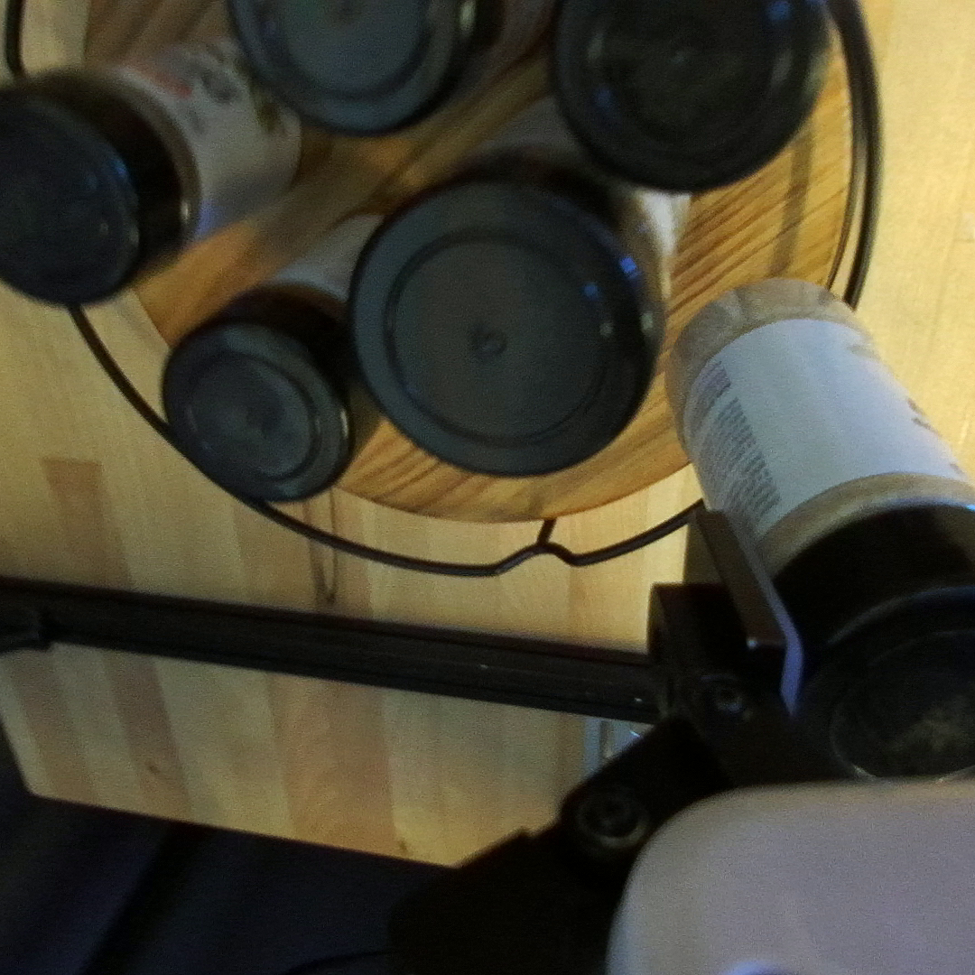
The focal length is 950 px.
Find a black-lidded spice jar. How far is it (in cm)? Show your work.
Pixel: (102, 161)
Endpoints: (94, 66), (151, 267)
Size in the image = sqrt((151 - 94)**2 + (267 - 66)**2) = 209 px
True size ~ 4.3 cm
Distance = focal length * true size / size in the image = 950 * 4.3 / 209 = 19.5 cm
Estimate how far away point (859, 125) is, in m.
0.25
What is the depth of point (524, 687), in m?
0.38
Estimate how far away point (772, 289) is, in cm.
19.9
